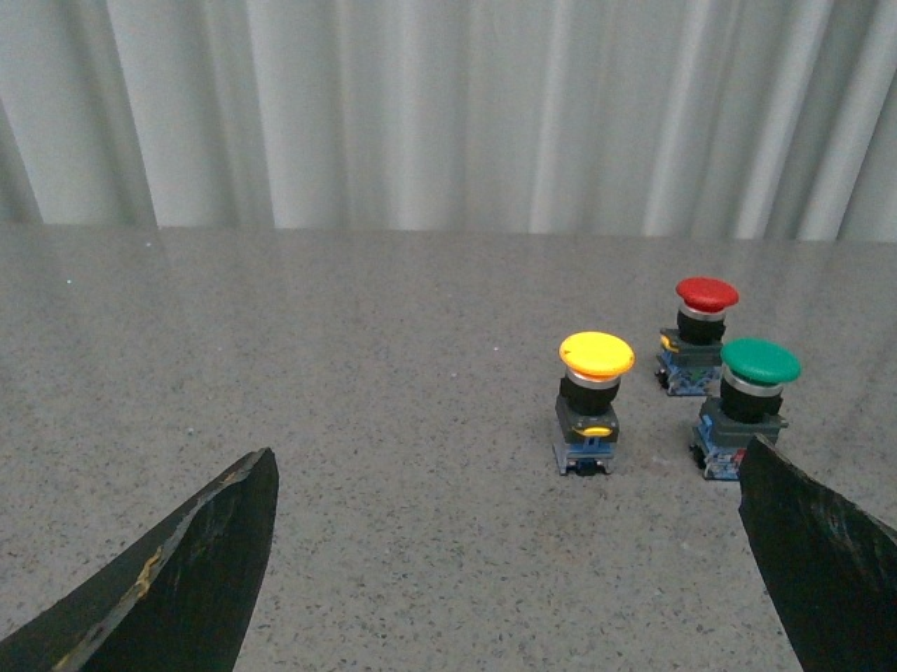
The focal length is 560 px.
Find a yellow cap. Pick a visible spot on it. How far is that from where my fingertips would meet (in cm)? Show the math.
Where the fingertips would meet: pixel (496, 462), depth: about 10.2 cm
Yellow cap: pixel (593, 353), depth: about 29.0 cm
Forward = object depth - fingertip depth = 29.0 - 10.2 = 18.8 cm
Right of the fingertips: about 6.6 cm
Down from the fingertips: about -1.7 cm
Total distance = sqrt(forward^2 + right^2 + down^2) = sqrt(18.8^2 + 6.6^2 + (-1.7)^2) = 20.0 cm
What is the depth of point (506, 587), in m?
0.25
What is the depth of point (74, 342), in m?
0.44
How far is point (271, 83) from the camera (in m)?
0.61
